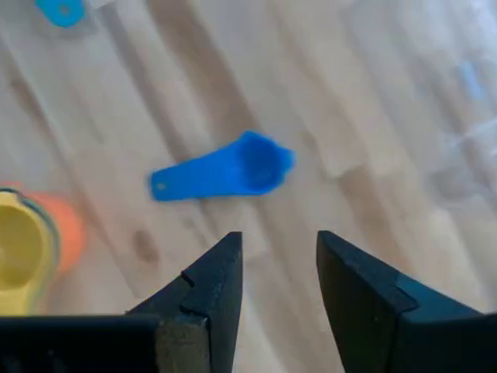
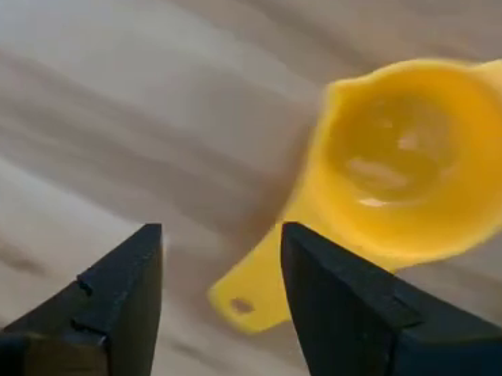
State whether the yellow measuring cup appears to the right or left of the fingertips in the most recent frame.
Right.
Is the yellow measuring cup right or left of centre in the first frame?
Left.
